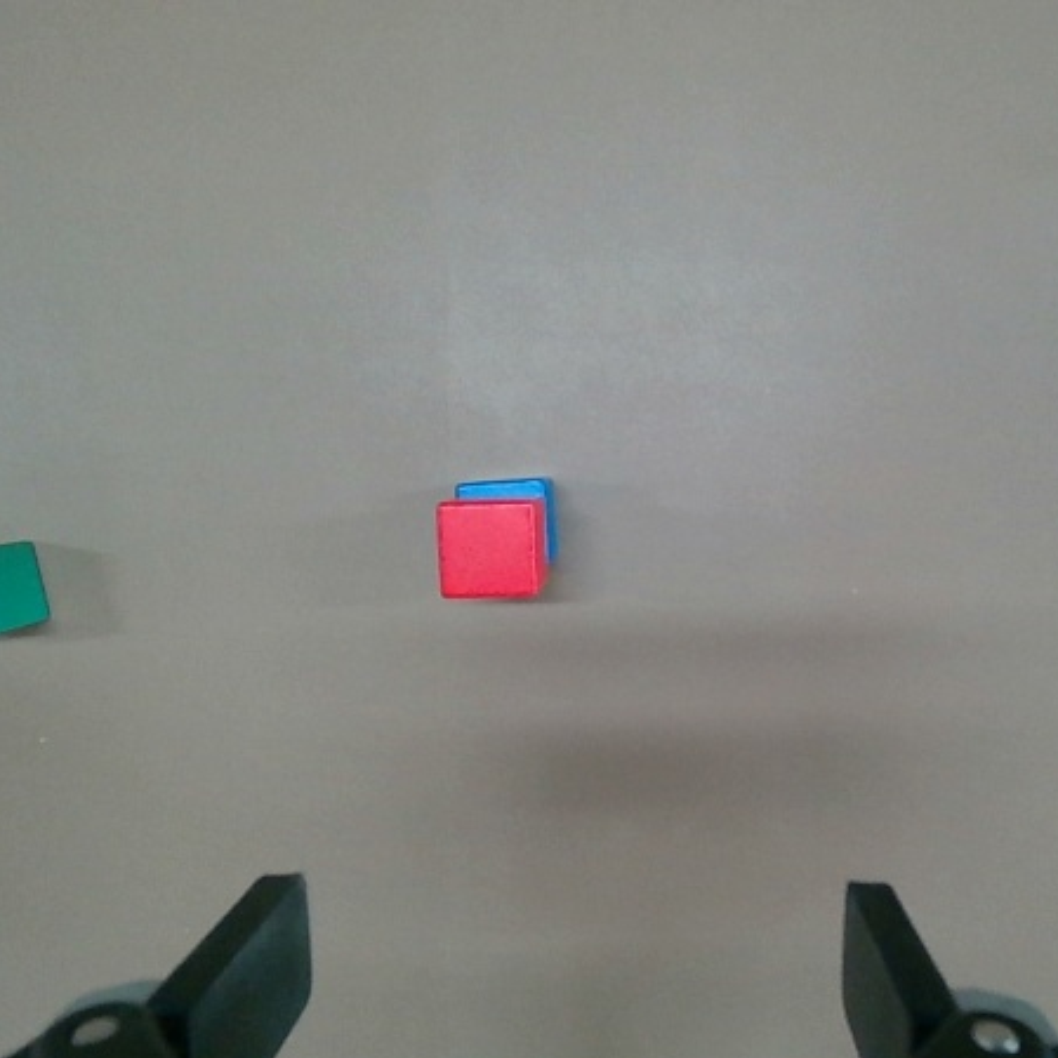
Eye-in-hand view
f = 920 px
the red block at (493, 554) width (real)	5 cm
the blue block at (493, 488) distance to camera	50 cm
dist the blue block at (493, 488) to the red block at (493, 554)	6 cm
